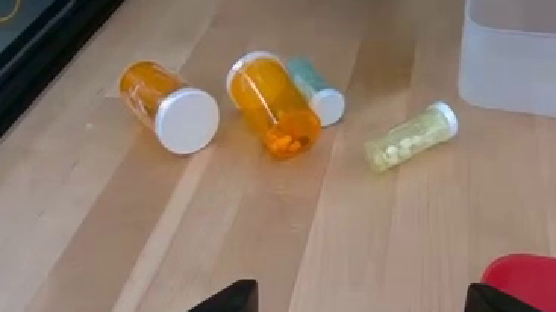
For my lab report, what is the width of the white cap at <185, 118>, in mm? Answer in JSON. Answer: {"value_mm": 46}
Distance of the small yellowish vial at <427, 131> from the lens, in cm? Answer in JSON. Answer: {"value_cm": 33.3}
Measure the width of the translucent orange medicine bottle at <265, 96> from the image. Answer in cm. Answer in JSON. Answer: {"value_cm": 4.1}
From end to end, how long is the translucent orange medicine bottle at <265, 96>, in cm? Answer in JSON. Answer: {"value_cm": 7.8}
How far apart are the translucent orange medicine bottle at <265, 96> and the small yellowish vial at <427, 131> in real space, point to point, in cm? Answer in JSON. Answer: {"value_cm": 11.2}
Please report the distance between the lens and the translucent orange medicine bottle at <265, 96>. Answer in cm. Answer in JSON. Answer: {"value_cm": 33.1}
